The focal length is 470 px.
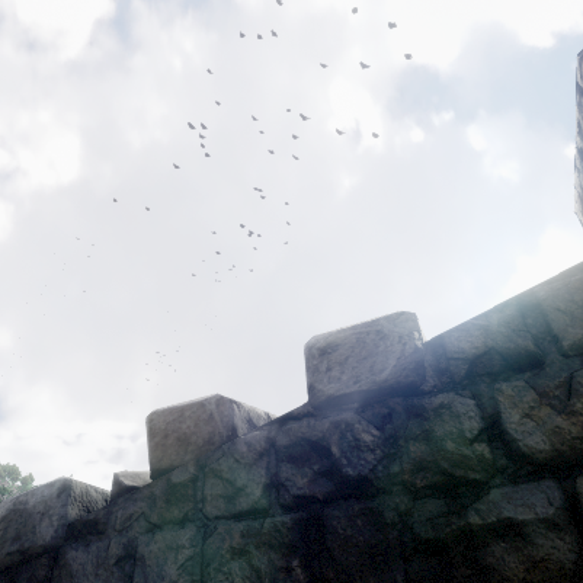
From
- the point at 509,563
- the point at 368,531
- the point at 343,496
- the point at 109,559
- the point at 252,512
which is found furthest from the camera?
the point at 109,559

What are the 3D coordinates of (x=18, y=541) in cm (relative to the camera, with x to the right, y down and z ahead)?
(-184, 168, 289)

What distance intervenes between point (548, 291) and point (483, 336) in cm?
38

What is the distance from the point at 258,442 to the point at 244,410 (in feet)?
1.32

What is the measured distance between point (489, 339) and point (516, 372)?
22 cm

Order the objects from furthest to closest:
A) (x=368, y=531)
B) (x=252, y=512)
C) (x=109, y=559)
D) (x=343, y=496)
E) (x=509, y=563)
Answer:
(x=109, y=559) > (x=252, y=512) > (x=343, y=496) > (x=368, y=531) > (x=509, y=563)

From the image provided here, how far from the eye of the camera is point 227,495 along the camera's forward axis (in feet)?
8.13

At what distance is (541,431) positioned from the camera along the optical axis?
2014 mm

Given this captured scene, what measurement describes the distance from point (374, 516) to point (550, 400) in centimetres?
95

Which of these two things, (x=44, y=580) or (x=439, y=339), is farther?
(x=44, y=580)

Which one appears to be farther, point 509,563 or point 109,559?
point 109,559

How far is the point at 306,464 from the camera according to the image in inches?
93.9

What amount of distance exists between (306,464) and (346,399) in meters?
0.41

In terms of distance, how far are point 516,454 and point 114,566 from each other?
89.5 inches

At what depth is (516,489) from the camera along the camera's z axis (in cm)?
192

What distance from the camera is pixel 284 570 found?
2117 mm

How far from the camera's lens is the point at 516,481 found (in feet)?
6.35

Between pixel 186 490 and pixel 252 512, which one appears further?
pixel 186 490

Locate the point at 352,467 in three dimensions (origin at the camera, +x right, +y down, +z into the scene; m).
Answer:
(0.31, 0.89, 2.27)

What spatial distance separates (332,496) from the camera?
223 centimetres

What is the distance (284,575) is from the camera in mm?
2105

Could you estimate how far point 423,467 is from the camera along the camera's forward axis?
2128mm

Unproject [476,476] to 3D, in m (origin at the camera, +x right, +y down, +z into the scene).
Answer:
(0.82, 0.83, 2.01)
